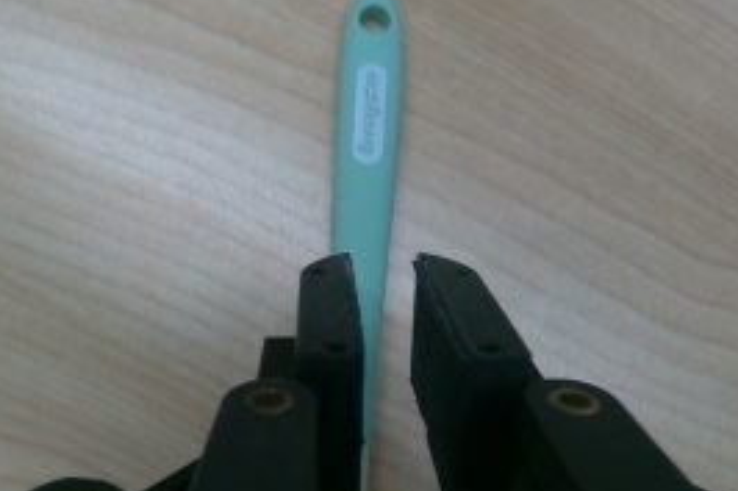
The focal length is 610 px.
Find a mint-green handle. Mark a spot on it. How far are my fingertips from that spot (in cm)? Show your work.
Where the fingertips would meet: at (379, 301), depth ~ 11.2 cm
Mint-green handle: at (370, 84), depth ~ 14.1 cm
Forward = object depth - fingertip depth = 14.1 - 11.2 = 2.9 cm
Right of the fingertips ~ 0.0 cm
Down from the fingertips ~ -4.9 cm
Total distance = sqrt(forward**2 + right**2 + down**2) = sqrt(2.9**2 + 0.0**2 + (-4.9)**2) = 5.7 cm
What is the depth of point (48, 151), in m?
0.143
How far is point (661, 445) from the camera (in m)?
0.139
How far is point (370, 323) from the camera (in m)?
0.123
